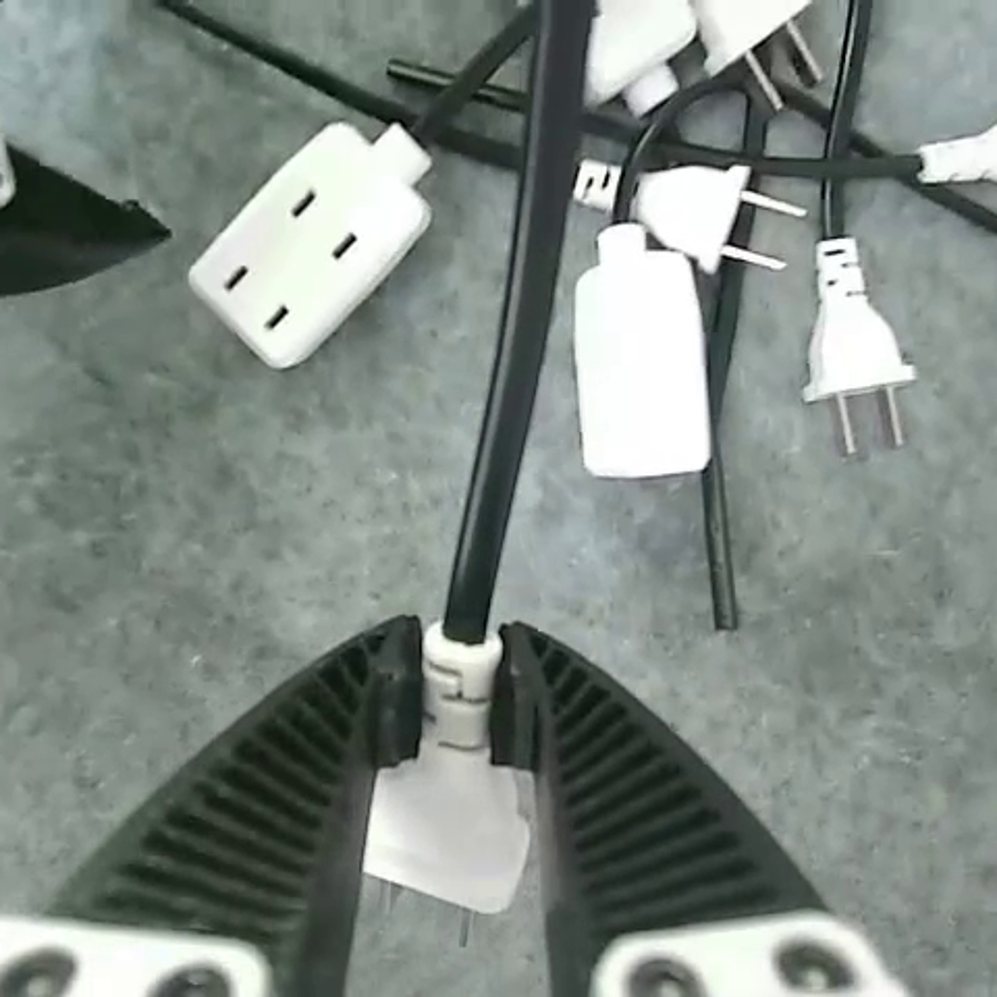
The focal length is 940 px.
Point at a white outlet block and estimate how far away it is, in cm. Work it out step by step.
Pixel: (308, 248)
Edges: (231, 329), (412, 140)
Size in pixels = √((412 - 231)² + (329 - 140)²) = 262 px
Actual size ≈ 5.8 cm
Depth = focal length × actual size / size in pixels = 940 × 5.8 / 262 = 20.8 cm
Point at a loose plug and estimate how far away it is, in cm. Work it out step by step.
Pixel: (856, 360)
Edges: (811, 342), (900, 351)
Size in pixels = √((900 - 811)² + (351 - 342)²) = 89 px
Actual size ≈ 2.2 cm
Depth = focal length × actual size / size in pixels = 940 × 2.2 / 89 = 23.2 cm
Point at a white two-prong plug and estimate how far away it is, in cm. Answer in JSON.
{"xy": [445, 817], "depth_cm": 13.2}
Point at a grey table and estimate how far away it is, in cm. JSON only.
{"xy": [92, 541], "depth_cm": 23.4}
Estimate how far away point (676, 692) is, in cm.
25.1
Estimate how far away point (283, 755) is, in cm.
10.1
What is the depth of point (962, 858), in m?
0.265
